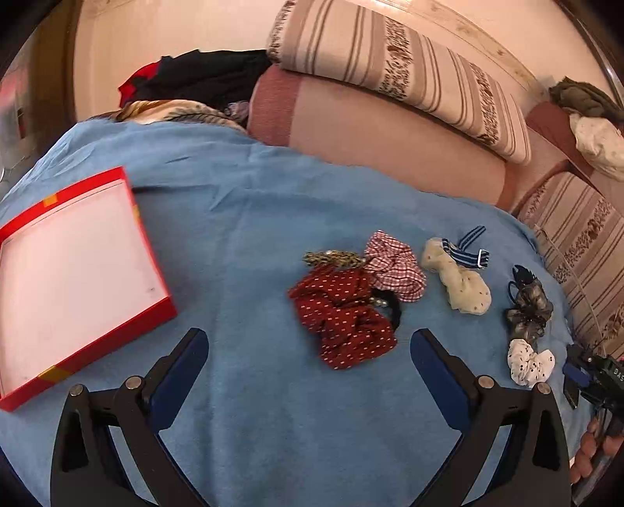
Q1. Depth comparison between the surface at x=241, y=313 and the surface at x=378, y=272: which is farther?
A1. the surface at x=378, y=272

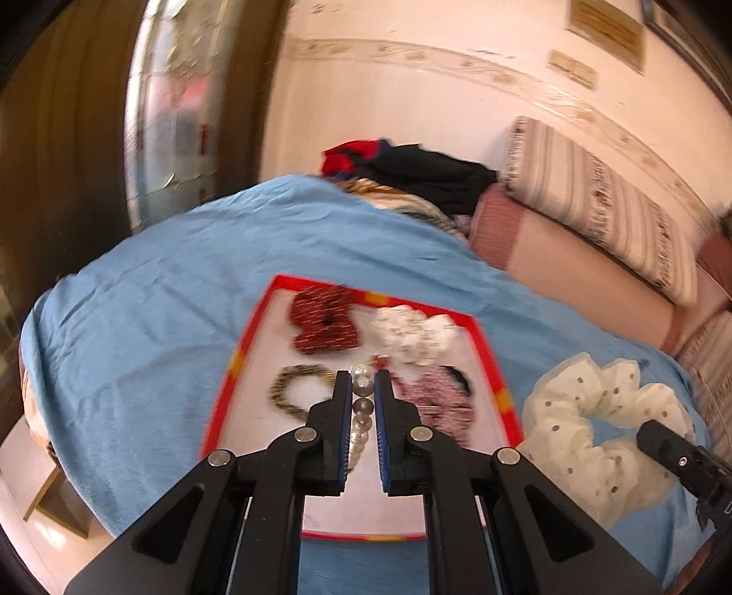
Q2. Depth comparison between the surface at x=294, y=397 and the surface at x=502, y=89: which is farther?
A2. the surface at x=502, y=89

